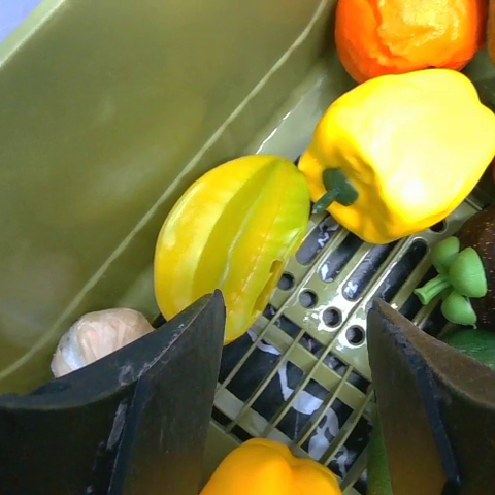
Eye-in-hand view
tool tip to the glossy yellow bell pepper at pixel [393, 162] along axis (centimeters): 6
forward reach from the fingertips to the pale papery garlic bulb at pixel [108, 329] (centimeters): 2
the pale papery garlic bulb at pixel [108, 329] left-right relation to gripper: left
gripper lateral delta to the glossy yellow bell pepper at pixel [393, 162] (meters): 0.04 right
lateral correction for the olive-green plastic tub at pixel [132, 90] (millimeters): 50 left
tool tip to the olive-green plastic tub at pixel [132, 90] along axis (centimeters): 4
